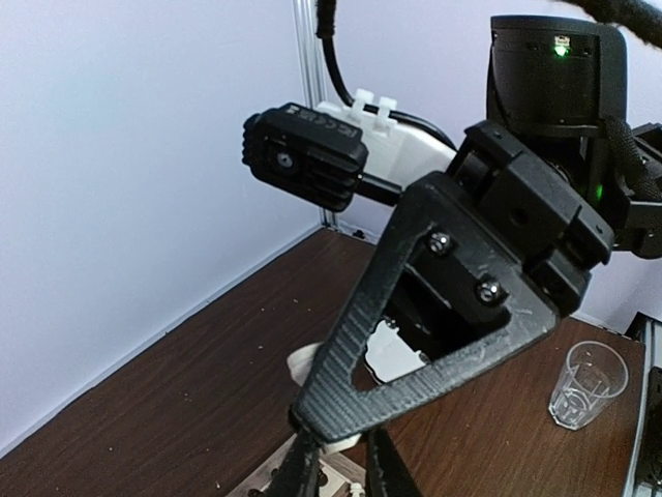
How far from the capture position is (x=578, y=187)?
14.7 cm

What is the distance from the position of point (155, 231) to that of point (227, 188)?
0.156 meters

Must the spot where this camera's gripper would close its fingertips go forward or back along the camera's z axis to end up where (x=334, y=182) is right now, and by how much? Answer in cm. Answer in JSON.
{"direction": "forward", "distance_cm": 4.9}

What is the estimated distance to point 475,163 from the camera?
0.360 feet

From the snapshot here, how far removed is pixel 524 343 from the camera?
8.9 cm

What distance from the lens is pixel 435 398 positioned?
0.084 metres

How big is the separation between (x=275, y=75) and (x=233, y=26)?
5.33 inches

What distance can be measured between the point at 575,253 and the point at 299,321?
495 mm

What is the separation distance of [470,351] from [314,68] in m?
0.721

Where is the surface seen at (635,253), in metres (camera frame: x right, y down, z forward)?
(0.158, -0.003, 0.141)

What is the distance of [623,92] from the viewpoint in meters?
0.118

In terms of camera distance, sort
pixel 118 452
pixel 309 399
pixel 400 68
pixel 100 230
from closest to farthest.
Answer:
pixel 309 399
pixel 118 452
pixel 100 230
pixel 400 68

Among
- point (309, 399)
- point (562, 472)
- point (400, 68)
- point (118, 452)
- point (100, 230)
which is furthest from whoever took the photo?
point (400, 68)

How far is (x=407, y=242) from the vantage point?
10.1cm

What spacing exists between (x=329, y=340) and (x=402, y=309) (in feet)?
0.159

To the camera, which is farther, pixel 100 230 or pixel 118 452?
pixel 100 230

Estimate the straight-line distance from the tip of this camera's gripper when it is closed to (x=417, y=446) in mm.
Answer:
329

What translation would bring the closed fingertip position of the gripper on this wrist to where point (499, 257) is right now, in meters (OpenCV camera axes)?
(0.047, -0.053, 0.006)

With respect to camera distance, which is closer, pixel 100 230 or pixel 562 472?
pixel 562 472

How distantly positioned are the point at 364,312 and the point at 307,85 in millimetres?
710

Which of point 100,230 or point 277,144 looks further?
point 100,230

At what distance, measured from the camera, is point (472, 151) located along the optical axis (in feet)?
0.359

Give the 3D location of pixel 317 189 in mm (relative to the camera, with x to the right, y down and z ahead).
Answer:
(-10, -30, 150)

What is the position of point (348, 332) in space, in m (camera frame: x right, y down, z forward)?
(0.002, 0.019, 0.090)

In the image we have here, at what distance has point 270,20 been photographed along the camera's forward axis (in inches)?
21.97

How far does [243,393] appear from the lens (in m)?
0.445

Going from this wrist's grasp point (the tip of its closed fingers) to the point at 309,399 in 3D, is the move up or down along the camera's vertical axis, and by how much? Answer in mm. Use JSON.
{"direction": "up", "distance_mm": 18}
